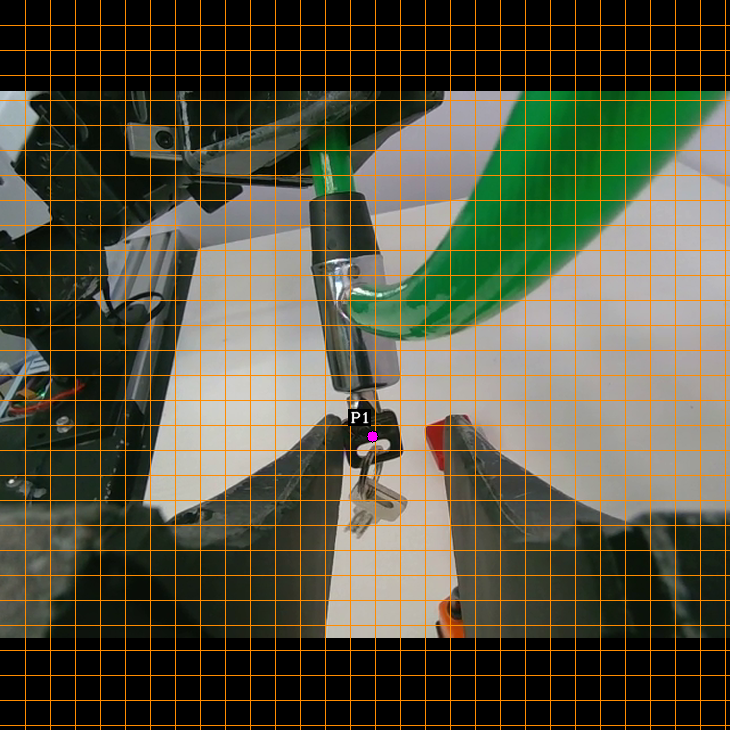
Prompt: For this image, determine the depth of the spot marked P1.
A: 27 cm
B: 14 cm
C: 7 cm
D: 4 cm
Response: B

